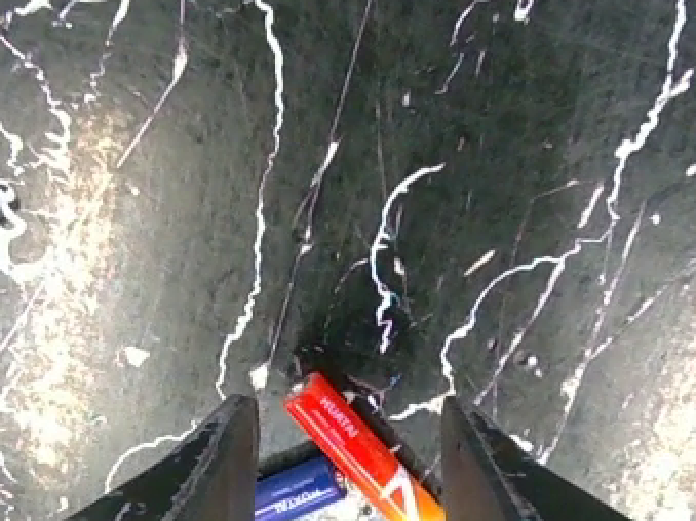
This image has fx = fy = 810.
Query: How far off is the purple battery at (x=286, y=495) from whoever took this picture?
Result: Around 16.5 cm.
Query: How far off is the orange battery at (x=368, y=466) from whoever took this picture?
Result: Around 16.2 cm.
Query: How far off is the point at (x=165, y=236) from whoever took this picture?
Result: Around 16.5 cm.
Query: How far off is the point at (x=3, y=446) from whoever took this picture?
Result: Around 17.6 cm.
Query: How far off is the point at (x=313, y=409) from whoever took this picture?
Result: Around 16.1 cm.
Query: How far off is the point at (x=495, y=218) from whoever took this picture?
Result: Around 16.1 cm.
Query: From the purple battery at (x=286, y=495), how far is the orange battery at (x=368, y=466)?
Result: Roughly 1.9 cm.
